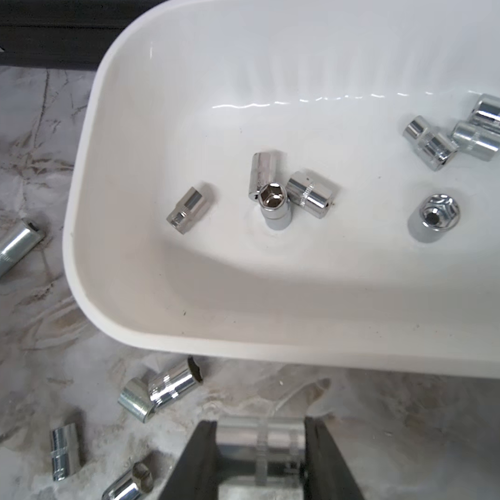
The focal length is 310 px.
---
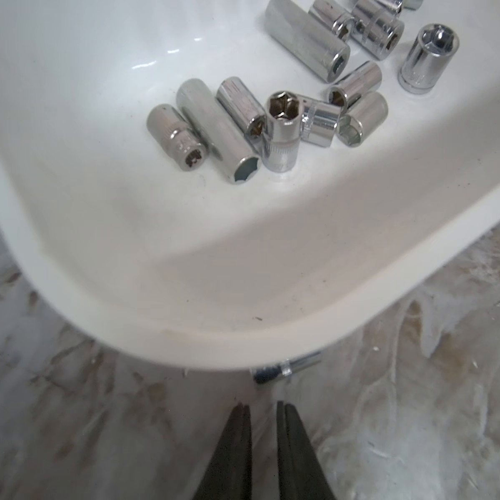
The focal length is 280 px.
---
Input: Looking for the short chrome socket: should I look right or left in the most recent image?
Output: left
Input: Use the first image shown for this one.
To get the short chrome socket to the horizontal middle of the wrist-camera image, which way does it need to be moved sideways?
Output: left
